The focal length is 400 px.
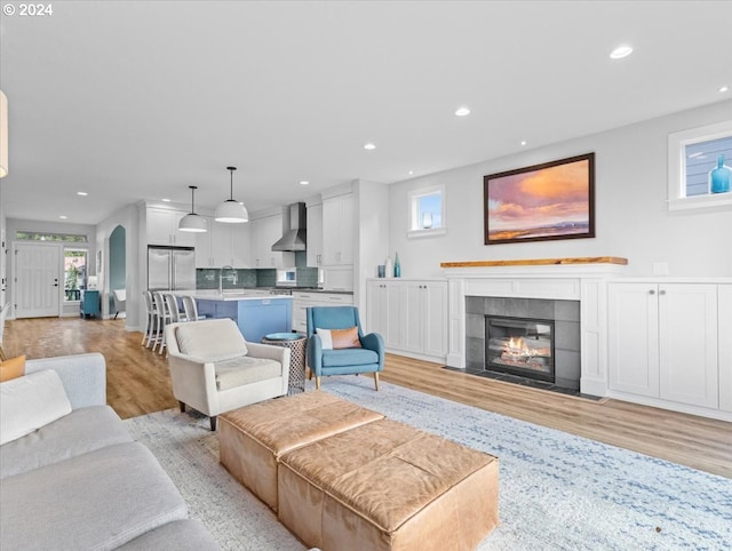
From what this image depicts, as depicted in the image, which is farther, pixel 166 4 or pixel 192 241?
pixel 192 241

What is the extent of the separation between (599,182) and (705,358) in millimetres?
1953

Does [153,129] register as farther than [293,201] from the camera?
No

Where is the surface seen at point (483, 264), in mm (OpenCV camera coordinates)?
(1435, -133, 4852)

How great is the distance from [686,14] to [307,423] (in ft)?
10.5

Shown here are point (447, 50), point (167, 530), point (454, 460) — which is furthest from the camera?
point (447, 50)

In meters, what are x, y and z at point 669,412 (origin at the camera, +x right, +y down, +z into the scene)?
(2.62, 1.18, 3.43)

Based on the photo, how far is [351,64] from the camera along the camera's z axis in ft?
9.40

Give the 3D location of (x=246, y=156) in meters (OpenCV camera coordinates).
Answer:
(-1.53, -1.53, 5.07)

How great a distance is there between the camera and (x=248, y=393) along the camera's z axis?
3182mm

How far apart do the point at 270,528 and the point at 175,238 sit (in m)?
7.36

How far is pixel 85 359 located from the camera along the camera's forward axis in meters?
2.35

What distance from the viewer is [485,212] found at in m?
5.25

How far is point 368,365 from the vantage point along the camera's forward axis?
13.0ft

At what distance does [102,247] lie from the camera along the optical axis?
11188mm

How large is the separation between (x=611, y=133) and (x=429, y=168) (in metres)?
2.23

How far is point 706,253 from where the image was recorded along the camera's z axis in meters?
3.58

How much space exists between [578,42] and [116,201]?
27.8 feet

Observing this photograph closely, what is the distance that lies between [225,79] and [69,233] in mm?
11374

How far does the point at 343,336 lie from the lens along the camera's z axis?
167 inches

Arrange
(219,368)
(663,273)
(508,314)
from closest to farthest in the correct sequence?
(219,368) < (663,273) < (508,314)

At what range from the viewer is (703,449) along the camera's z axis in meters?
2.68

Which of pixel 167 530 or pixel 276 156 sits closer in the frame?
pixel 167 530
